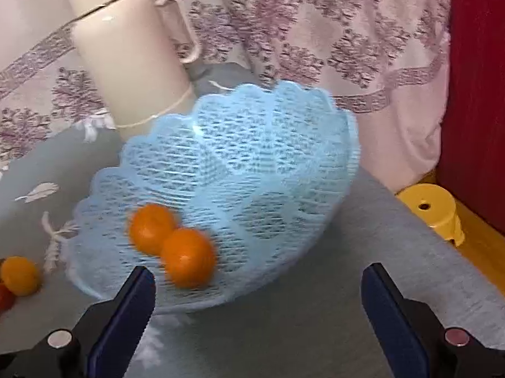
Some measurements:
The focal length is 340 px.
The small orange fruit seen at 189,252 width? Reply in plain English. I'd estimate 34 millimetres.
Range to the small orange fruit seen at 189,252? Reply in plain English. Its depth is about 196 millimetres.
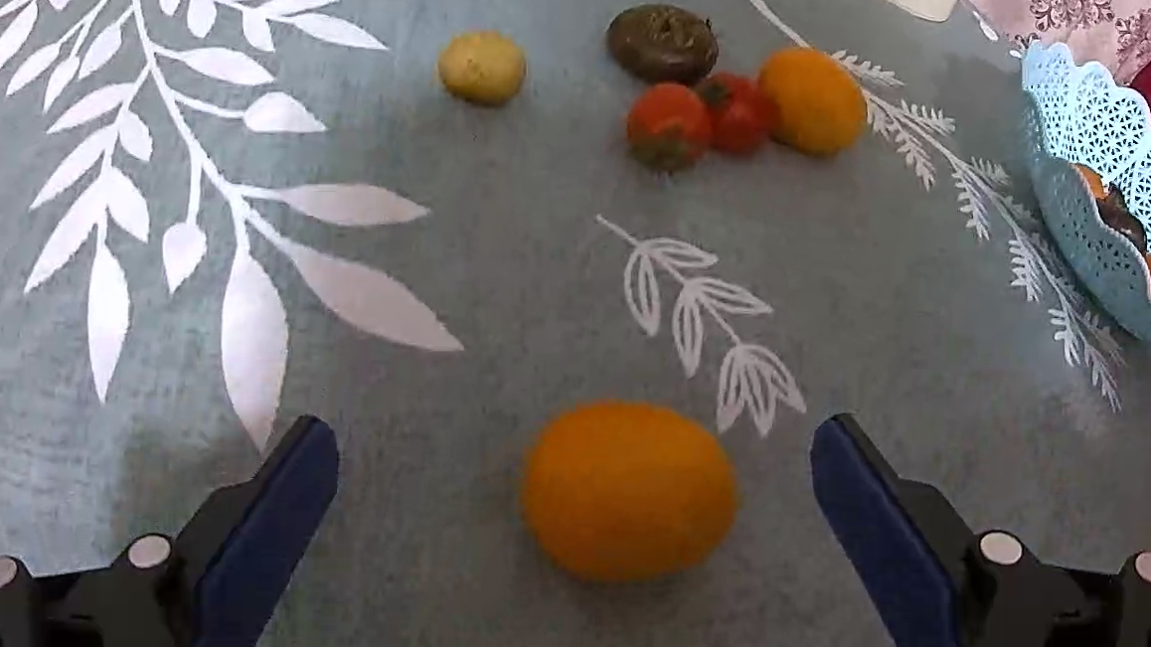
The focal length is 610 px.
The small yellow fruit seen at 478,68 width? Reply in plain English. I'd estimate 28 millimetres.
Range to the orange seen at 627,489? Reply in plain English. Its depth is about 101 millimetres.
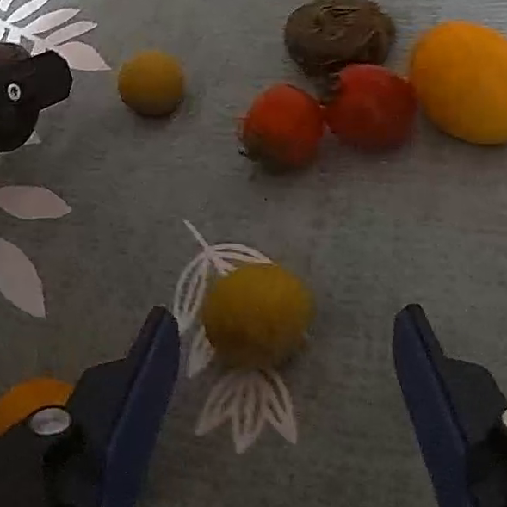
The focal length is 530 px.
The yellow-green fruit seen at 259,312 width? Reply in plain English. I'd estimate 27 millimetres.
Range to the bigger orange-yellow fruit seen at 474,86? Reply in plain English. Its depth is about 154 millimetres.
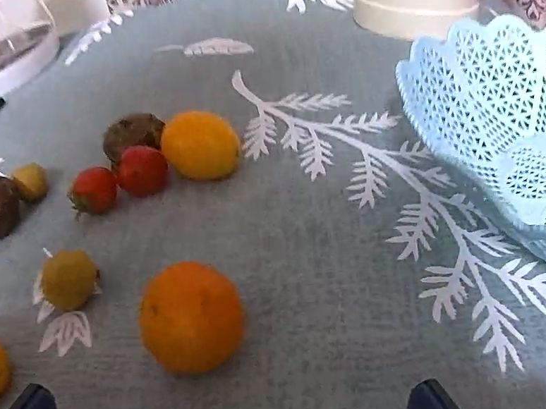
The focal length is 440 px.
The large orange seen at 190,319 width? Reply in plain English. I'd estimate 37 millimetres.
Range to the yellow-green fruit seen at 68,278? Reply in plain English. Its depth is about 183 millimetres.
